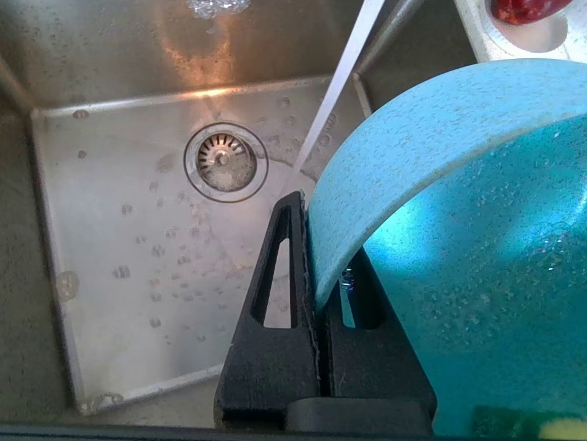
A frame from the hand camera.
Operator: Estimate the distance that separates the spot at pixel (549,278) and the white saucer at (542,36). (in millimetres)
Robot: 393 millimeters
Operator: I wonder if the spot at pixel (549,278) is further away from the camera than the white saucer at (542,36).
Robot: No
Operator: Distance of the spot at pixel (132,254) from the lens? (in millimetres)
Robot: 476 millimeters
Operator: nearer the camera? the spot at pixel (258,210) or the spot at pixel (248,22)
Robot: The spot at pixel (248,22)
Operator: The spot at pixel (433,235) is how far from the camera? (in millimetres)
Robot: 174 millimeters
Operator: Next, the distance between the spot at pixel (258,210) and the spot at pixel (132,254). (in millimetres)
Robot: 170 millimeters
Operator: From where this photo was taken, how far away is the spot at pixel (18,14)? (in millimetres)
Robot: 358 millimeters
